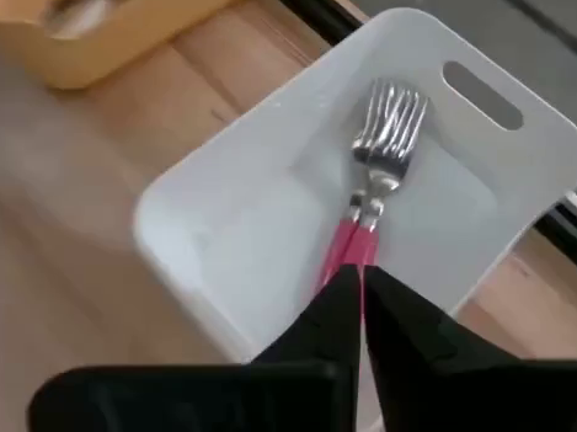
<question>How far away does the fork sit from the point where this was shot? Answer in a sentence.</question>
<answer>It's 261 mm away.</answer>
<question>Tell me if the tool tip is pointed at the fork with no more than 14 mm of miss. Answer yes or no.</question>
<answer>No.</answer>
